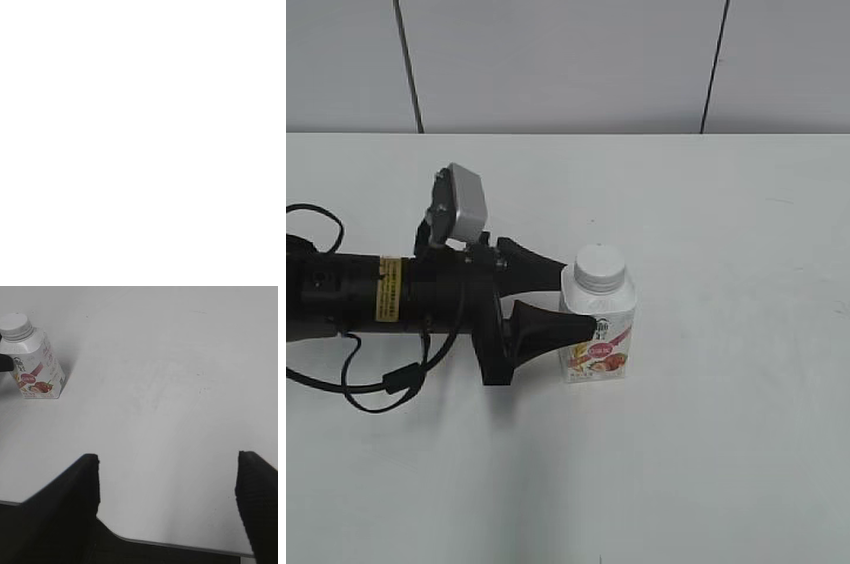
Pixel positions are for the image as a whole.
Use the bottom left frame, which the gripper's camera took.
The gripper needs to line up with the bottle at (34, 364); what side-to-side move does that take, in centimeters? Answer: 17.8 cm to the left.
How much approach distance remains between the fingertips and the bottle at (34, 364), in centimeters? Answer: 28.8 cm.
